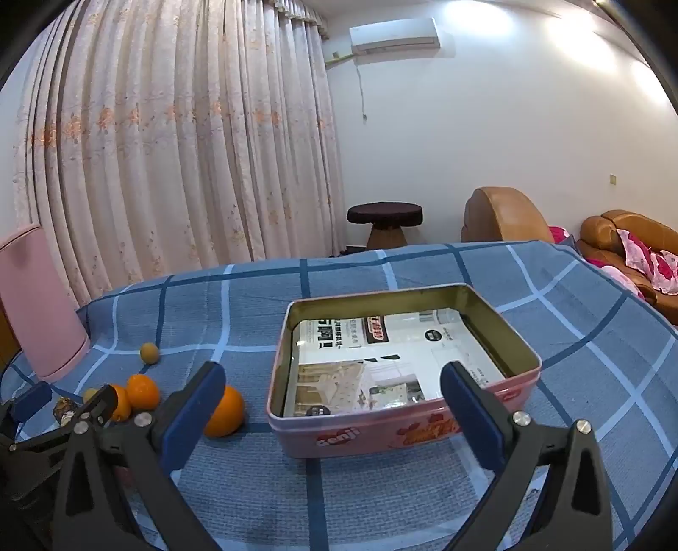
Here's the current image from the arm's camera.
* **estimated 3D distance, the point at (331,211) to the point at (148,159):** 167.7 cm
* **the point at (388,470) depth value:** 13.9 cm
* **the point at (532,281) z distance from camera:** 28.9 cm
* **closer one (the point at (371,332), the point at (443,168)):** the point at (371,332)
* **the point at (463,298) camera depth:** 26.7 cm
* **far object the point at (148,159) vs the point at (331,211):** the point at (331,211)
